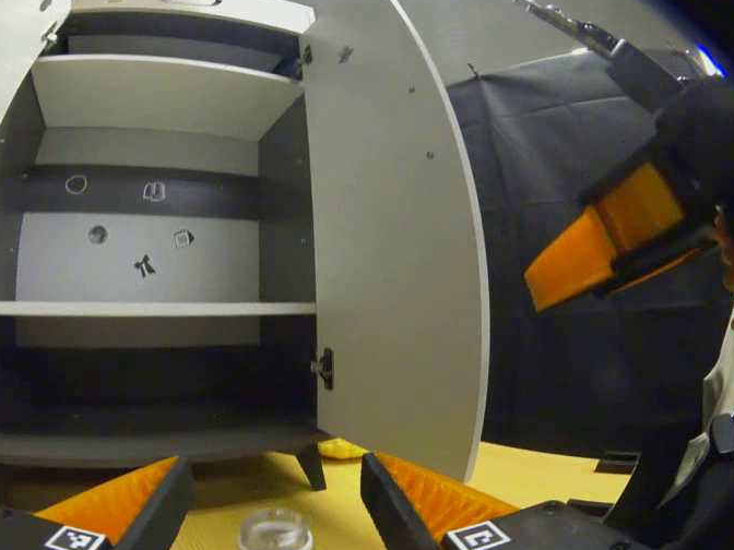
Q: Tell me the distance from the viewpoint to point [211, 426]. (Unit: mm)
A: 225
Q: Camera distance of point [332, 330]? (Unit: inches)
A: 9.9
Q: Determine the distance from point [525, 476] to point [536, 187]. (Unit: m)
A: 0.575
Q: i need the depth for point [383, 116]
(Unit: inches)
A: 8.7
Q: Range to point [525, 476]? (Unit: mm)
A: 251
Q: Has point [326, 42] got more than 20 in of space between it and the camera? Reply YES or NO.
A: NO.
